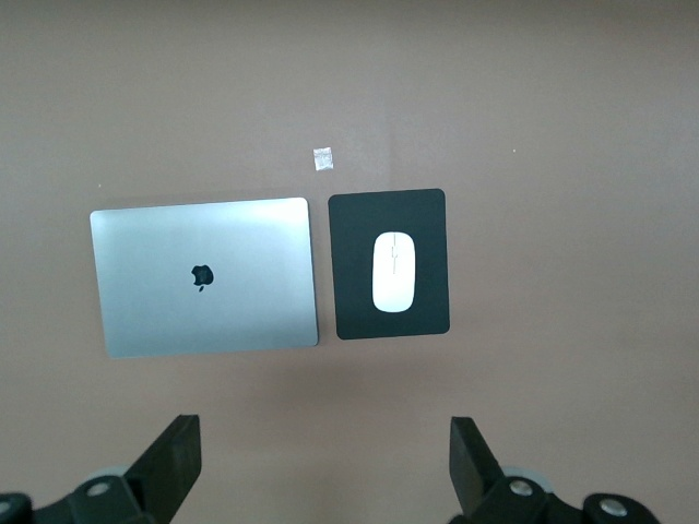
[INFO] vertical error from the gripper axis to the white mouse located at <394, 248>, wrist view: Up 5 centimeters.
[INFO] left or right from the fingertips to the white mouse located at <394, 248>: Right.
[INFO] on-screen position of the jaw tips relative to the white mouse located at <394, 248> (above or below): Below.
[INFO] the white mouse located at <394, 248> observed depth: 60 centimeters.
